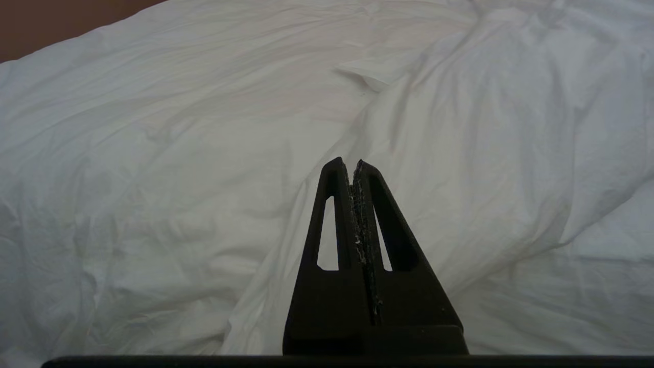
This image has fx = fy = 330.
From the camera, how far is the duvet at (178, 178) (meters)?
0.424 m
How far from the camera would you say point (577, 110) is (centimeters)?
35.0 cm
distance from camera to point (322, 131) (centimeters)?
45.7 cm
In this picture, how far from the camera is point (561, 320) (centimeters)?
43.1 cm
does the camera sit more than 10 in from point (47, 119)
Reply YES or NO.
YES
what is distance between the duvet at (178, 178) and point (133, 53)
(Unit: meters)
0.481 m
